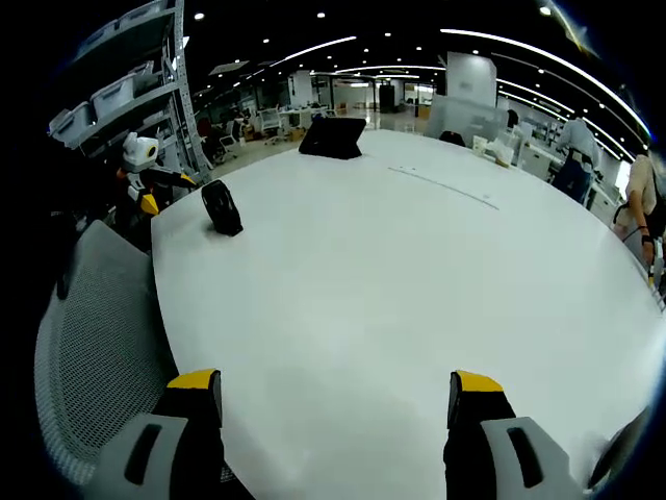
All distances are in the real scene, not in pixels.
1. Please compute the straight-line distance between pixel (252, 131) and pixel (503, 230).
approx. 5229 millimetres
2. I want to know how far pixel (385, 283) is from pixel (420, 250).
approx. 78 millimetres
3. Which of pixel (252, 131) or pixel (434, 141) is the shorter distance from the camera?
pixel (434, 141)
4. Given pixel (385, 283) and pixel (205, 384), return the one farther from the camera.
pixel (385, 283)
5. Which one is closer to the lens, pixel (282, 354) or pixel (420, 250), in this image?
pixel (282, 354)
6. Guess how far pixel (503, 230) is from the lens.
approx. 299 millimetres
7. how far between pixel (434, 141) and pixel (282, 354)
approx. 991 millimetres
